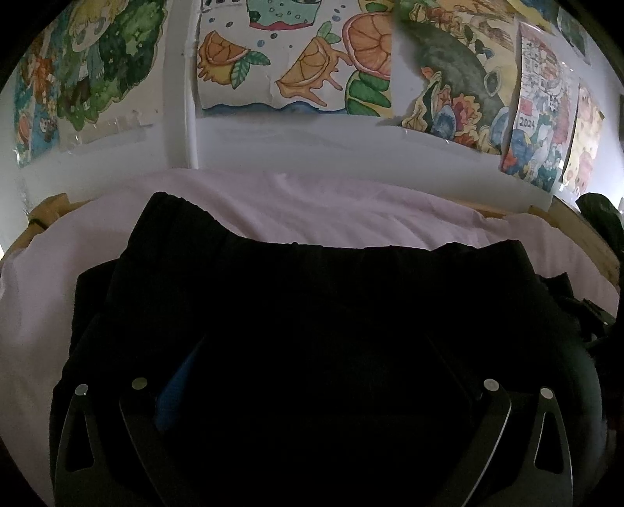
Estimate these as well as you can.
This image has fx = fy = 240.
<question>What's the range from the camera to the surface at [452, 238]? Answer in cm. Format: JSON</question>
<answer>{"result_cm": 25.3}</answer>
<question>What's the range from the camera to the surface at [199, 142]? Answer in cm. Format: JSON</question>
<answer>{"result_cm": 28.3}</answer>
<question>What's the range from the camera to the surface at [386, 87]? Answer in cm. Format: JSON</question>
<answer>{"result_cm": 25.8}</answer>
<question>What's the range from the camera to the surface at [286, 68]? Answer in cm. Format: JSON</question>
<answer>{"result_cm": 22.8}</answer>
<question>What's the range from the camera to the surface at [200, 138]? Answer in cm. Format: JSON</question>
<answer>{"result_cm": 27.9}</answer>
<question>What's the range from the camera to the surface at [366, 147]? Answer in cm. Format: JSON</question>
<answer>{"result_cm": 31.7}</answer>
